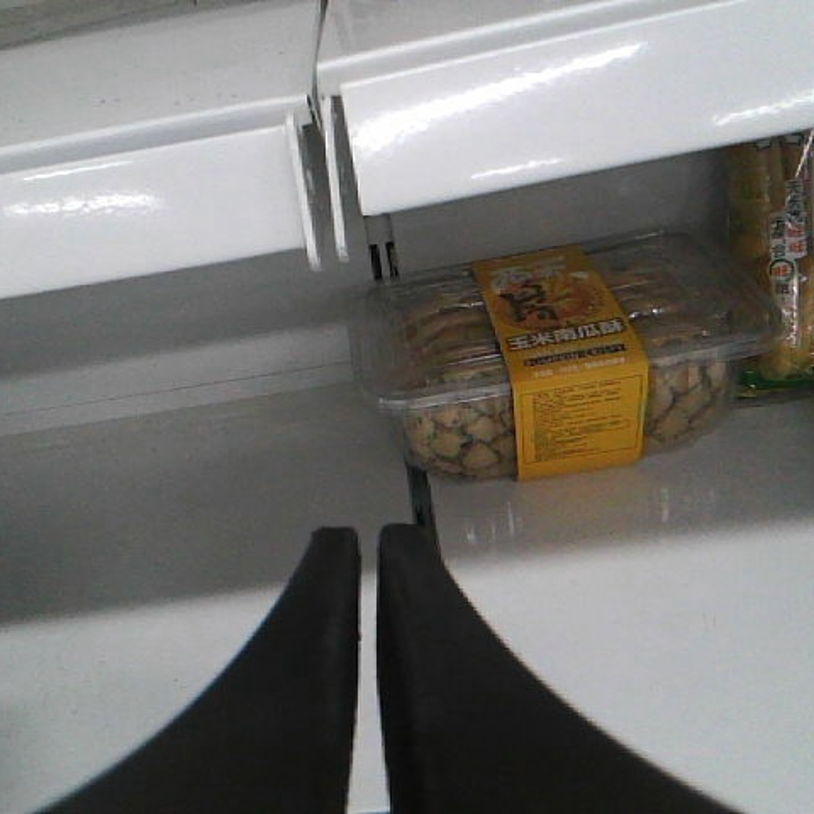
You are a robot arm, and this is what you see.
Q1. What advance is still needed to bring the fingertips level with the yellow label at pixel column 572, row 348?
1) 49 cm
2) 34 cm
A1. 2

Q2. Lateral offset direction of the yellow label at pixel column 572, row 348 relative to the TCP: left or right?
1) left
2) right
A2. 2

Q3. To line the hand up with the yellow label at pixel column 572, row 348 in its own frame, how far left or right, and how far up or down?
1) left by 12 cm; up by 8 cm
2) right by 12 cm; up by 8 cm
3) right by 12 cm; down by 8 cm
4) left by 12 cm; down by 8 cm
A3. 3

